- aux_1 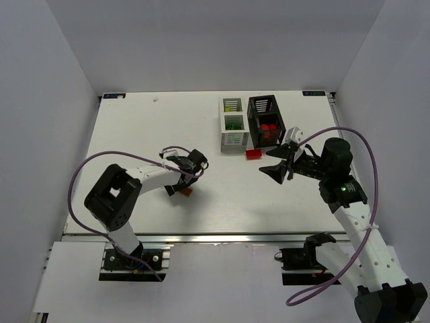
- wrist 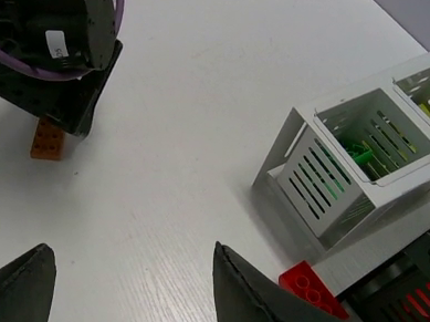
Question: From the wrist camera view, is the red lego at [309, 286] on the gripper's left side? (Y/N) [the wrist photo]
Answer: N

